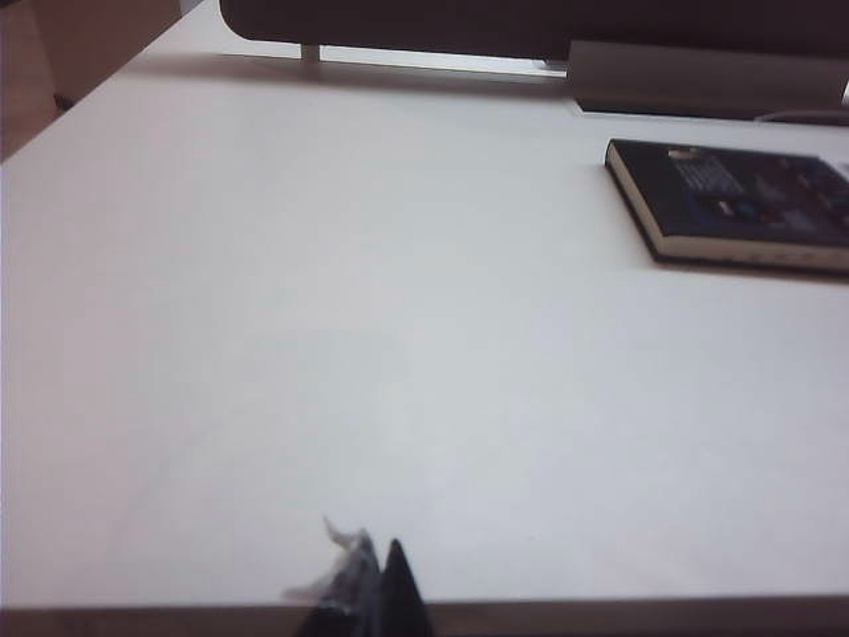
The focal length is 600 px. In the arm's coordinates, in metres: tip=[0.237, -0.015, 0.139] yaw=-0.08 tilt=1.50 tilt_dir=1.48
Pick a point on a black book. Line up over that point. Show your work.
Black book: at (706, 205)
Going straight down, the gripper lands: below the picture
Offset right in the picture ≈ 0.212 m
Offset up in the picture ≈ 0.363 m
Picture right, in the arm's axes = (cos(yaw), sin(yaw)) = (cos(-0.08), sin(-0.08)) = (0.997, -0.080)
Picture up, in the arm's axes = (-sin(yaw), cos(yaw)) = (0.080, 0.997)
Move = offset right × picture right + offset up × picture up = 0.212 × (0.997, -0.080) + 0.363 × (0.080, 0.997) = (0.240, 0.345) m
Goal = tip + move = (0.237, -0.015) + (0.240, 0.345) = (0.477, 0.330) m
Length of the move = √(0.240² + 0.345²) = 0.420 m
Lined up before the move (within 0.02 m)? 0.420 ≥ 0.02, so no
